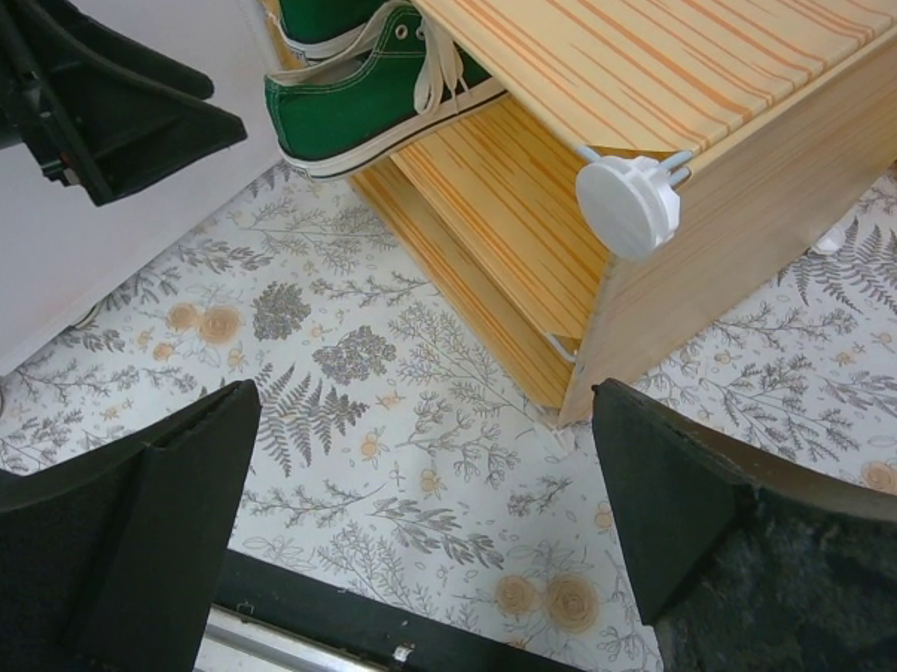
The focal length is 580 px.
the green sneaker @ (x=347, y=110) L-R distance from jaws: left 5.3 cm
end effector to the green sneaker @ (x=347, y=110) axial: 27.6 cm
